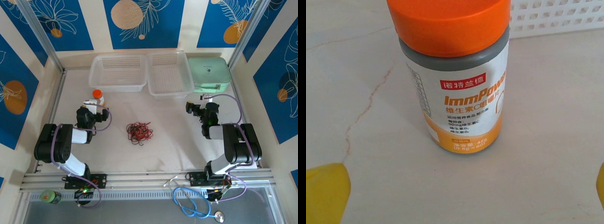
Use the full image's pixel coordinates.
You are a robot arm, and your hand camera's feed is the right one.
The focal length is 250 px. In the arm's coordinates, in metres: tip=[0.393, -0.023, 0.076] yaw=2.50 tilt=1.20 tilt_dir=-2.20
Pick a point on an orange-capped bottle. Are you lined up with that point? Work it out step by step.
Orange-capped bottle: at (452, 59)
Where the gripper would land, going straight down: (476, 221)
Gap right in the picture ≈ -0.006 m
Gap up in the picture ≈ 0.034 m
Picture right, in the arm's axes = (cos(yaw), sin(yaw)) = (cos(2.50), sin(2.50)) = (-0.801, 0.598)
Picture up, in the arm's axes = (-sin(yaw), cos(yaw)) = (-0.598, -0.801)
Move = gap right * picture right + gap up * picture up = -0.006 * (-0.801, 0.598) + 0.034 * (-0.598, -0.801) = (-0.016, -0.031) m
Goal = tip + move = (0.393, -0.023) + (-0.016, -0.031) = (0.377, -0.054) m
Length of the move = sqrt((-0.016)^2 + (-0.031)^2) = 0.035 m
Lined up (within 0.02 m)? 0.035 >= 0.02, so no
